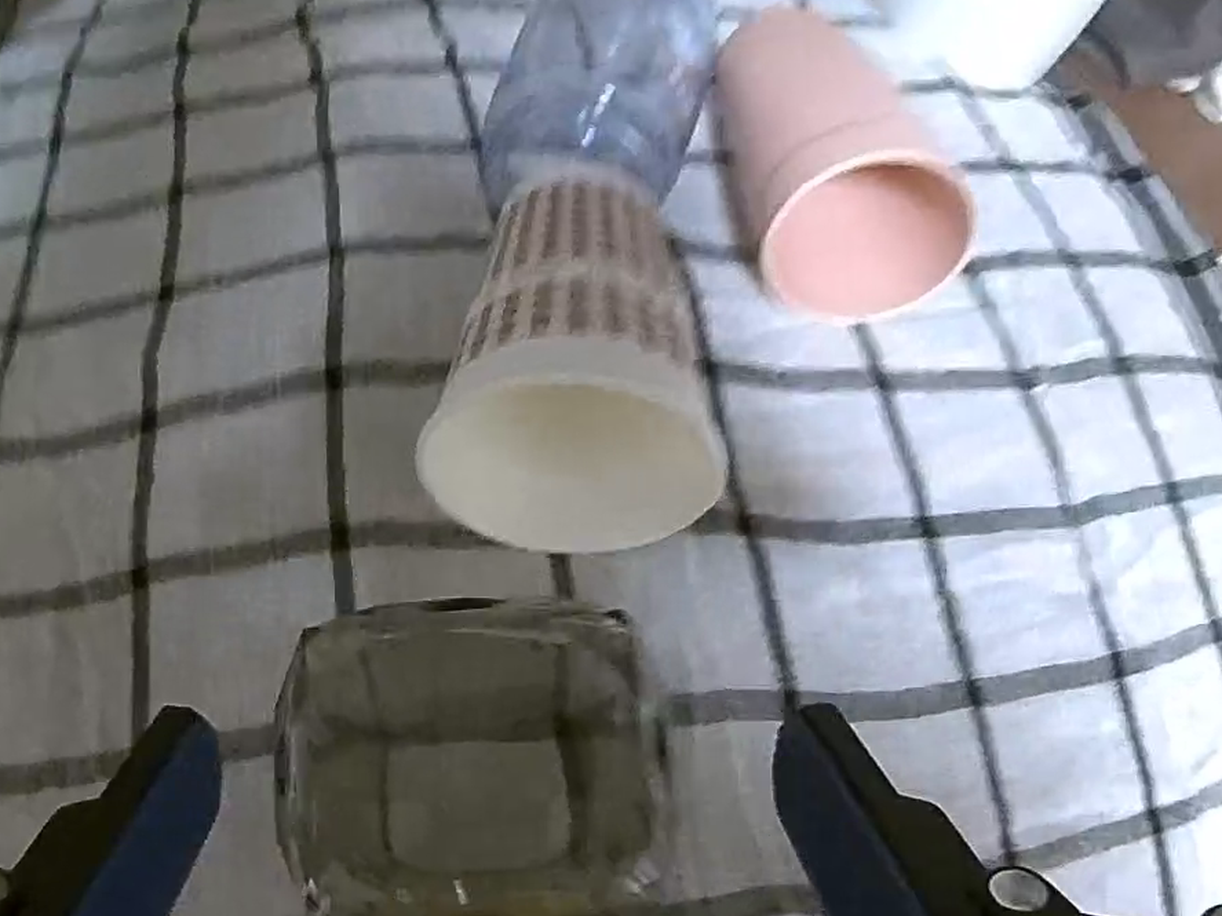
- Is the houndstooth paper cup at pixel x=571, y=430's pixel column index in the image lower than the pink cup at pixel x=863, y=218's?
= yes
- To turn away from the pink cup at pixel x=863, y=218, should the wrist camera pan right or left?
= left
